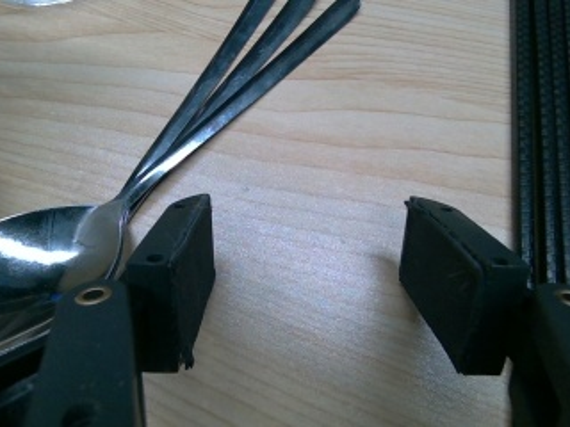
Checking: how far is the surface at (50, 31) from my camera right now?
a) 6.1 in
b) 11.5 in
a
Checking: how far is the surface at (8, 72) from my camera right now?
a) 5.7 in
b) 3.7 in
a
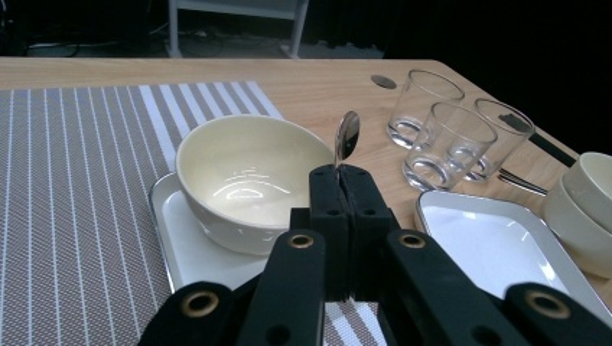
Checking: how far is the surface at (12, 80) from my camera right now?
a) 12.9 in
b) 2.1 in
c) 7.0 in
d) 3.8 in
a
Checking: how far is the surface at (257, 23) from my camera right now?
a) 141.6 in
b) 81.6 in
b
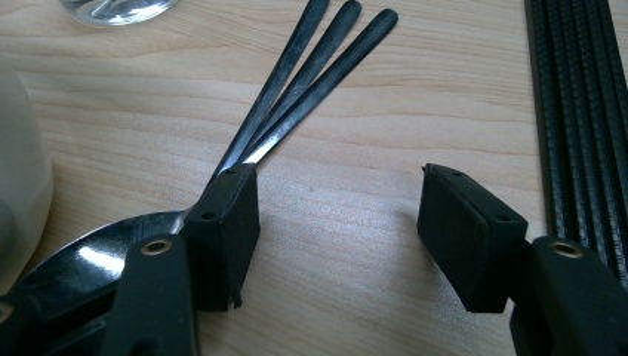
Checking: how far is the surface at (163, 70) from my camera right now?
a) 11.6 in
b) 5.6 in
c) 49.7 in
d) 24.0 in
b
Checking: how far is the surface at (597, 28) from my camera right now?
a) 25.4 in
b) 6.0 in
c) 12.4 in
b
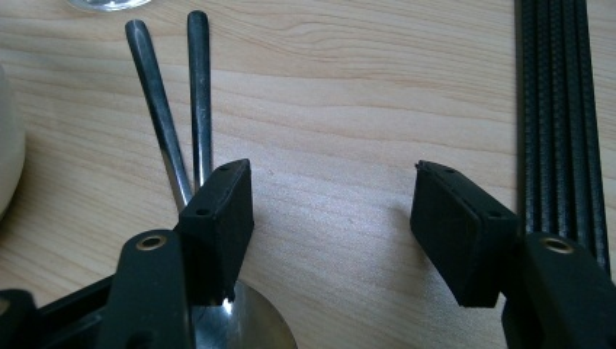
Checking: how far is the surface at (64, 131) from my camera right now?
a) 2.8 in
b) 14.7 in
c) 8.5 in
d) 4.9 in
d
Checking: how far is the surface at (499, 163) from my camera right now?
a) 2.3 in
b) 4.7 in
b
